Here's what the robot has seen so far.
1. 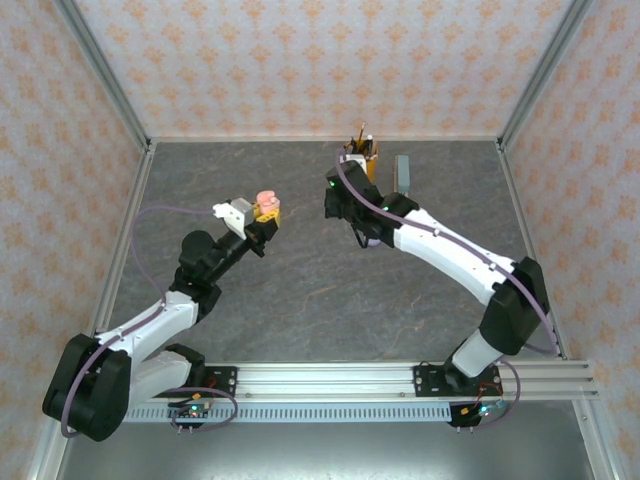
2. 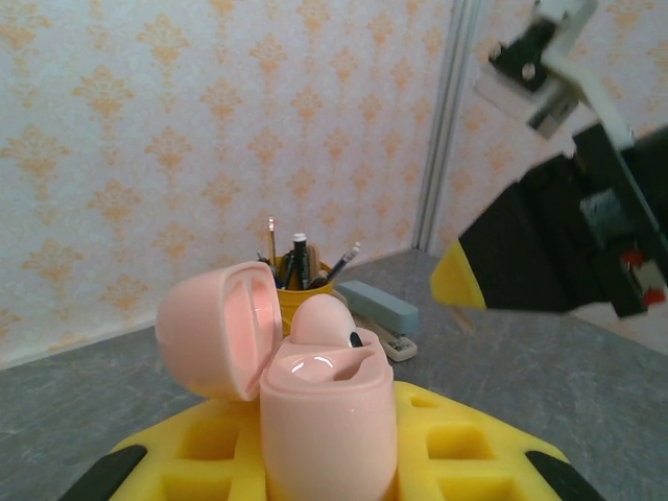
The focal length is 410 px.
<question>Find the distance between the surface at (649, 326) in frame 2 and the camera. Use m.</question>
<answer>0.649 m</answer>
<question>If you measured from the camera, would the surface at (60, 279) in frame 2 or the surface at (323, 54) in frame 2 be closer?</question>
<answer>the surface at (60, 279) in frame 2</answer>
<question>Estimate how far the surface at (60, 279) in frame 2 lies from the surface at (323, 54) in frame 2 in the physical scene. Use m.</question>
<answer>0.475 m</answer>
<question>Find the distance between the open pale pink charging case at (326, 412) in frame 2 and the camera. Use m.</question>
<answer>0.053 m</answer>
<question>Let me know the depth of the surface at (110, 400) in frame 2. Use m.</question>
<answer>0.414 m</answer>
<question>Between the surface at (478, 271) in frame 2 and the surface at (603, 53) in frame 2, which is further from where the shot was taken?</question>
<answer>the surface at (603, 53) in frame 2</answer>
